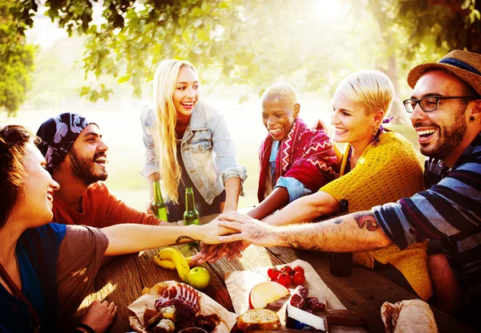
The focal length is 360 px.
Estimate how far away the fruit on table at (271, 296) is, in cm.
191.0
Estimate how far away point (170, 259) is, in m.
2.299
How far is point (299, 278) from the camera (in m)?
2.096
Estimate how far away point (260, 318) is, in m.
1.646
